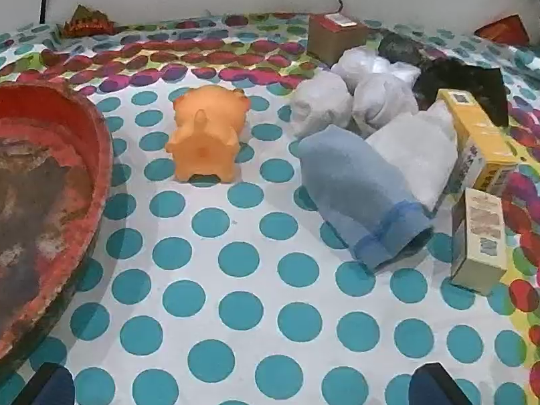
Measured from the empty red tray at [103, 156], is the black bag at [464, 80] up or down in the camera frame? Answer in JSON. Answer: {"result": "up"}
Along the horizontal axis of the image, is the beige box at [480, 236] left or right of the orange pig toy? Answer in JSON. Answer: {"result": "right"}
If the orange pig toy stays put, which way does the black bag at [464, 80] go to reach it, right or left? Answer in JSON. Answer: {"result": "left"}
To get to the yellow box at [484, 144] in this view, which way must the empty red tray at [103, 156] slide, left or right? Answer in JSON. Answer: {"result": "right"}
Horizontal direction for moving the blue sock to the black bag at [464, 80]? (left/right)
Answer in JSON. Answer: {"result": "right"}
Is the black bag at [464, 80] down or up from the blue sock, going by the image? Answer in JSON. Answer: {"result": "up"}
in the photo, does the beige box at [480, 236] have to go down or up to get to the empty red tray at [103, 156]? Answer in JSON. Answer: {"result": "up"}
